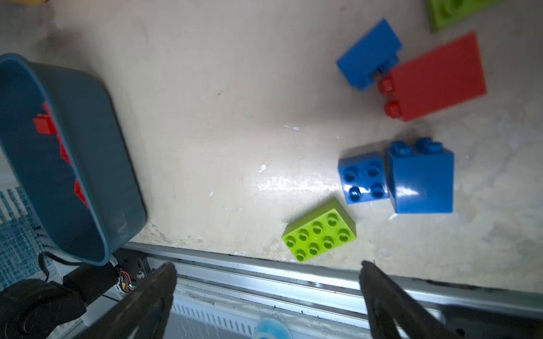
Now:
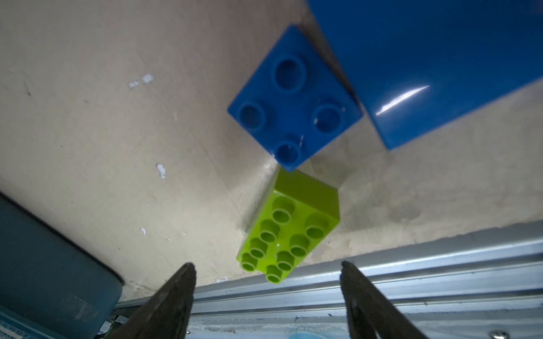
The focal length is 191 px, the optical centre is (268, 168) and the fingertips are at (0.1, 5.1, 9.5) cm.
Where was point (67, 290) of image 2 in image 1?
[121, 207]
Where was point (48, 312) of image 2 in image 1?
[107, 216]
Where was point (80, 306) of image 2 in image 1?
[123, 223]
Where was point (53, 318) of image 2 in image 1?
[108, 222]
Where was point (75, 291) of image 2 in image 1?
[124, 211]
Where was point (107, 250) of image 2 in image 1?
[160, 193]
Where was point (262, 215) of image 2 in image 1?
[319, 218]
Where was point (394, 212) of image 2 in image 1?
[378, 249]
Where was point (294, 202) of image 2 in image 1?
[339, 218]
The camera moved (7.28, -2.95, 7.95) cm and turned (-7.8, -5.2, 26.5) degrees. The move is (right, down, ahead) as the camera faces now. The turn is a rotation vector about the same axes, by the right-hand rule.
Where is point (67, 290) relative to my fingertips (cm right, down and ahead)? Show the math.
In image 1: (121, 207)
Lens distortion: small
Without the rotation = (121, 207) rotated by (7.8, 5.2, -26.5) degrees = (175, 232)
Disparity in x = 175 − 67 = 108 px
Pixels from centre = 175 − 268 = -93 px
Depth = (focal length × move right − pixels from centre × move ahead) / disparity = (191 × 7.28 − (-93) × 7.95) / 108 = (1390.48 − (-739.35)) / 108 = 2129.83 / 108 = 19.7 cm
Right of the camera ≈ -20.8 cm
Down from the camera ≈ 11.9 cm
From the fingertips = (right, down, depth) − fingertips = (-20.8, 11.9, 19.7) − (0.1, 5.1, 9.5) = (-20.9, 6.8, 10.2) cm
Would closing now pinch that exact spot? no
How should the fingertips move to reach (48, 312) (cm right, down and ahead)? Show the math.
In image 1: (107, 216)
Lens distortion: small
Without the rotation = (107, 216) rotated by (7.8, 5.2, -26.5) degrees = (168, 244)
Disparity in x = 168 − 48 = 120 px
Pixels from centre = 168 − 268 = -100 px
Depth = (focal length × move right − pixels from centre × move ahead) / disparity = (191 × 7.28 − (-100) × 7.95) / 120 = (1390.48 − (-795)) / 120 = 2185.48 / 120 = 18.2 cm
Right of the camera ≈ -21.0 cm
Down from the camera ≈ 12.9 cm
From the fingertips = (right, down, depth) − fingertips = (-21.0, 12.9, 18.2) − (0.1, 5.1, 9.5) = (-21.1, 7.8, 8.7) cm
Would closing now pinch that exact spot? no
